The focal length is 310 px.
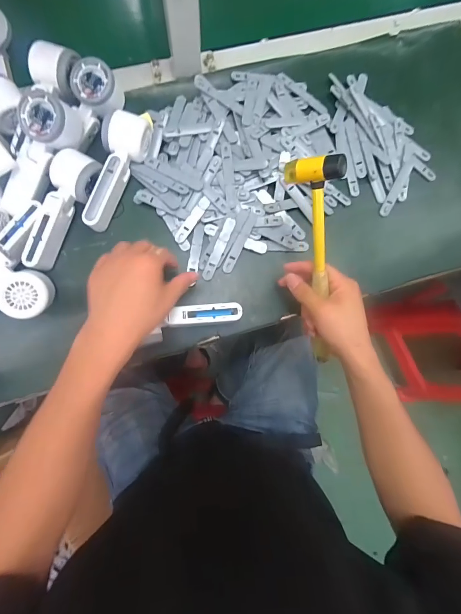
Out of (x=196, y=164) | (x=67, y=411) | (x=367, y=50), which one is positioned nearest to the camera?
(x=67, y=411)

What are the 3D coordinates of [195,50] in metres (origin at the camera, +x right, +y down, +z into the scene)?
(-0.050, -0.370, 0.447)

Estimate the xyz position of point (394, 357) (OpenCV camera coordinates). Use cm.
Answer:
(58.5, 18.0, 112.6)

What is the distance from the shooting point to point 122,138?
426 mm

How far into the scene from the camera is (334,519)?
0.445m

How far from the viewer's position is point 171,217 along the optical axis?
1.500 ft

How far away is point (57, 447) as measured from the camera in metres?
0.291

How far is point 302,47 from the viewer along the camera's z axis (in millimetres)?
511

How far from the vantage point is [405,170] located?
0.492 meters

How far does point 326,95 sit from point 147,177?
1.047ft

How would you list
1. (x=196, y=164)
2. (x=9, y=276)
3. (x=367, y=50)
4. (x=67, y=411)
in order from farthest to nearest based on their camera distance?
(x=367, y=50), (x=196, y=164), (x=9, y=276), (x=67, y=411)

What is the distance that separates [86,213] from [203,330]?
0.731 feet

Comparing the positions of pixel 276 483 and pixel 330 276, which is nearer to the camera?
pixel 330 276

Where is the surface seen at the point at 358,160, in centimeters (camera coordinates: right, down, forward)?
(20.1, -22.9, 49.0)

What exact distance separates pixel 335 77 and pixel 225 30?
46.21 inches

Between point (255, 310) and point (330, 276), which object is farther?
point (255, 310)

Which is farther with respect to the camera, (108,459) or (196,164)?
(108,459)

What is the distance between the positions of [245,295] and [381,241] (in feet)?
0.747

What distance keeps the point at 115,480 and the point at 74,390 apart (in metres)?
0.364

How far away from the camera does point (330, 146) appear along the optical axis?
49.1cm

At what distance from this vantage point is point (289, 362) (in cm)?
63.6

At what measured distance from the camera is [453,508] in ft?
1.198

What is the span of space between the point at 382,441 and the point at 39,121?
0.580 m
